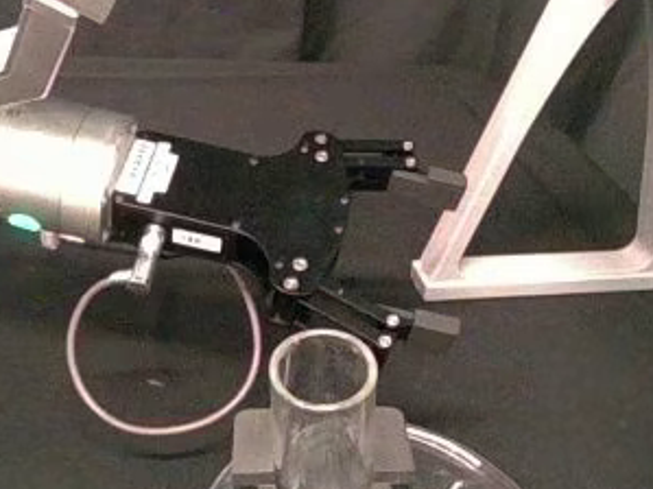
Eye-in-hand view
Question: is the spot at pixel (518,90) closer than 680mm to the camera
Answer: yes

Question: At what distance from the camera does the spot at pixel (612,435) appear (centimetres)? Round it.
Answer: 46cm from the camera.

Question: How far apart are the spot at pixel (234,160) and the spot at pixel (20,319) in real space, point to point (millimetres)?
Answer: Around 168mm, point to point.

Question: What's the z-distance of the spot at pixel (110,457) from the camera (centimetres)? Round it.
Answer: I'd say 39cm.

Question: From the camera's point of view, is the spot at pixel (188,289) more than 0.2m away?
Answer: yes

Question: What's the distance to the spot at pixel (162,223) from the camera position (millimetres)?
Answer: Somewhere near 352mm.

